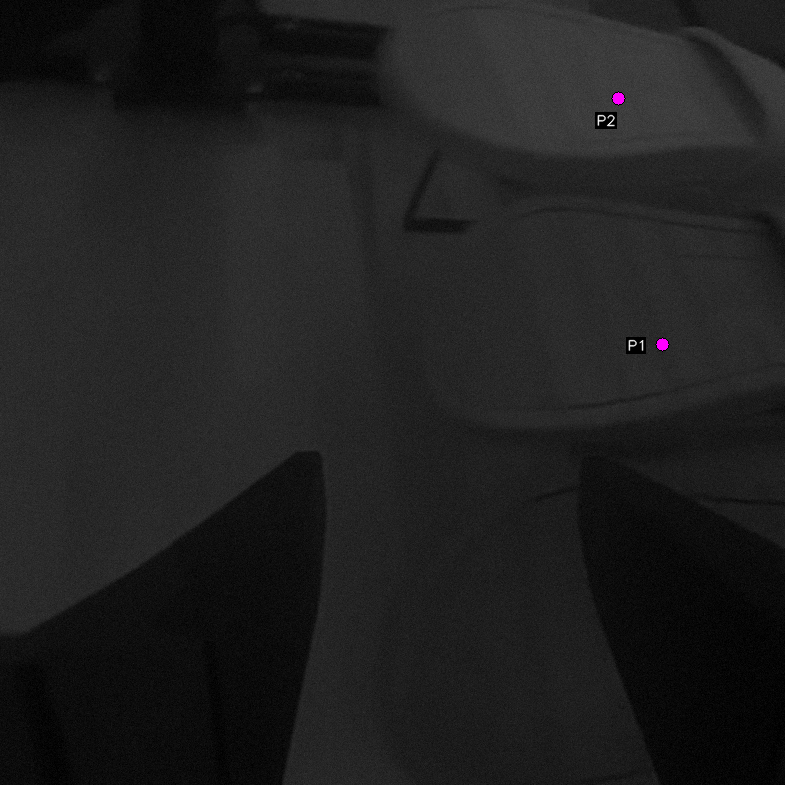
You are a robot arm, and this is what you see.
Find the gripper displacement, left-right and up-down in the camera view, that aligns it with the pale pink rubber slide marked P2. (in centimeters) Move 9.7 cm to the right and 5.9 cm up to align with the pale pink rubber slide marked P2.
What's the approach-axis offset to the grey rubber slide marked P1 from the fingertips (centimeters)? 17.6 cm along the approach axis.
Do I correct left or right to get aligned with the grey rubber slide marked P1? The grey rubber slide marked P1? right.
